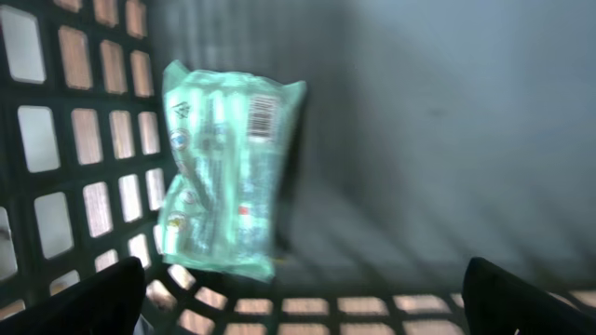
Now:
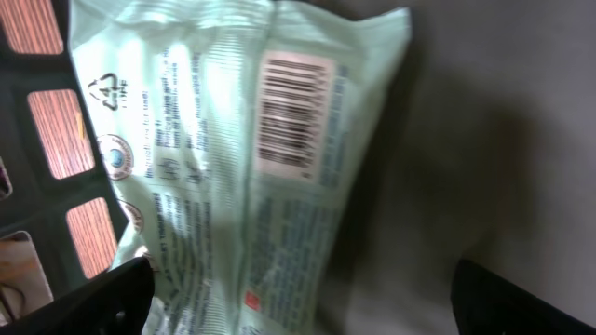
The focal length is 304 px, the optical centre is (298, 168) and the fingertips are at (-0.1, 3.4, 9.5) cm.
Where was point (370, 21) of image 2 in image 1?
[290, 85]
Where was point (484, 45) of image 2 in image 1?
[333, 94]
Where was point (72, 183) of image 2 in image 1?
[124, 162]
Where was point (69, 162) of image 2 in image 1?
[124, 151]
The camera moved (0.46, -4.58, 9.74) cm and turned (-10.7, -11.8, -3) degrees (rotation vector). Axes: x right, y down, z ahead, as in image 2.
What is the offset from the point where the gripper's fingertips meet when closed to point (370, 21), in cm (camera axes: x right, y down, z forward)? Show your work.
Same point in image 1: (290, 85)
Lens distortion: small
Without the rotation = (290, 85) rotated by (10.7, 11.8, 3) degrees = (362, 19)
Shift in x = 362 − 370 = -8 px, too small to triangulate
Depth ≈ 7.6 cm
Right of the camera = (x − centre x) × depth ÷ focal length = (370 − 298) × 7.6 ÷ 304 = 1.8 cm
Down from the camera = (y − centre y) × depth ÷ focal length = (21 − 168) × 7.6 ÷ 304 = -3.7 cm
From the fingertips = (right, down, depth) − fingertips = (1.8, -3.7, 7.6) − (-0.1, 3.4, 9.5) = (1.9, -7.1, -1.9) cm
Would closing now pinch that exact spot? no
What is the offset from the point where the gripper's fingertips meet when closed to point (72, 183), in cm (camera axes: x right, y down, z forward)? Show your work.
Same point in image 1: (124, 162)
Lens distortion: small
Without the rotation = (124, 162) rotated by (10.7, 11.8, 3) degrees = (198, 100)
Shift in x = 198 − 72 = 126 px
Pixels from centre = 198 − 298 = -100 px
Depth = (focal length × move right − pixels from centre × move ahead) ÷ shift = (304 × 0.46 − (-100) × 9.74) ÷ 126 = (139.84 − (-974)) ÷ 126 = 1113.84 ÷ 126 = 8.8 cm
Right of the camera ≈ -6.7 cm
Down from the camera ≈ 0.5 cm
From the fingertips = (right, down, depth) − fingertips = (-6.7, 0.5, 8.8) − (-0.1, 3.4, 9.5) = (-6.6, -2.9, -0.7) cm
Would closing now pinch that exact spot? no
